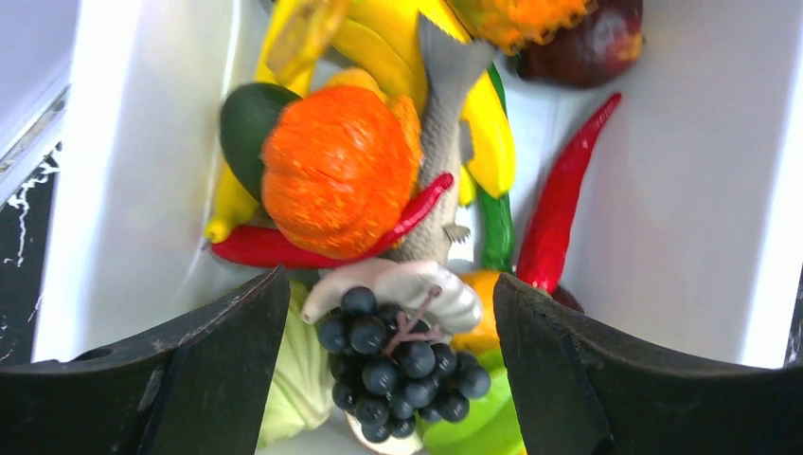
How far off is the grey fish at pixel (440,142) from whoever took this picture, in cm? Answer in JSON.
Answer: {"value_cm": 25.2}
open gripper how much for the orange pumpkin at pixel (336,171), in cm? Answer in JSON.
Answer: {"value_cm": 7.0}
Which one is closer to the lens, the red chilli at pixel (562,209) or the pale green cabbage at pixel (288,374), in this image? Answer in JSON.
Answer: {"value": "pale green cabbage"}
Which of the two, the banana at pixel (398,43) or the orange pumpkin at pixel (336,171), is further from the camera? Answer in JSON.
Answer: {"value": "banana"}
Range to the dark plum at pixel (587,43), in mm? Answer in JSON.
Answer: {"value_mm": 256}
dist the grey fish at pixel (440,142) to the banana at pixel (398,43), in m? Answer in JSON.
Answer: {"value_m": 0.065}
